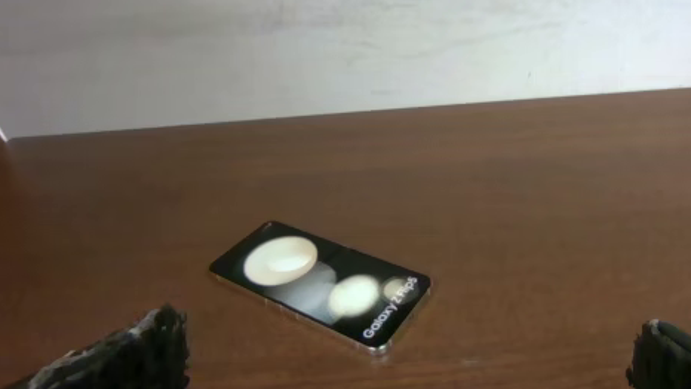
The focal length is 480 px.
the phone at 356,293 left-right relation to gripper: Left
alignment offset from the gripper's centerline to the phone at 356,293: Left 0.04 m; down 0.15 m
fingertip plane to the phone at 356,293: 0.20 m
